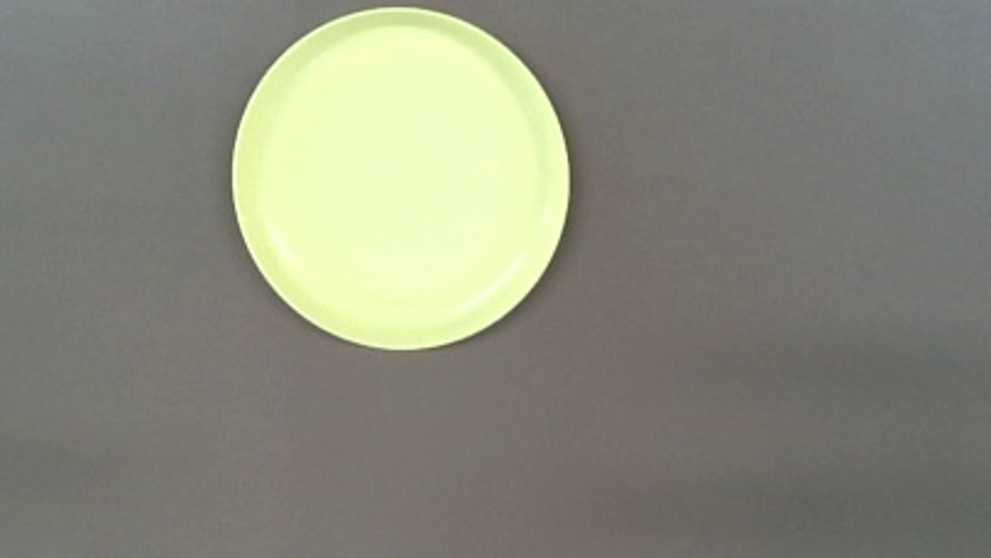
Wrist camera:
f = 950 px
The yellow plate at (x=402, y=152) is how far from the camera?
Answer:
52.8 cm
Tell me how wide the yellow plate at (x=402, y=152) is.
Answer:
18.4 cm
